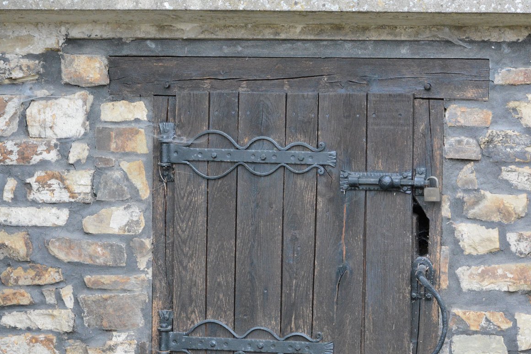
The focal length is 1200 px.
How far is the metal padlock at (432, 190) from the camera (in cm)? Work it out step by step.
Edge pixels: (432, 175), (432, 202)
Real span ≈ 11.1 cm
Span in the image = 202 − 175 = 27 px
Depth = focal length × real span ÷ span in the image = 1200 × 11.1 ÷ 27 = 493.3 cm
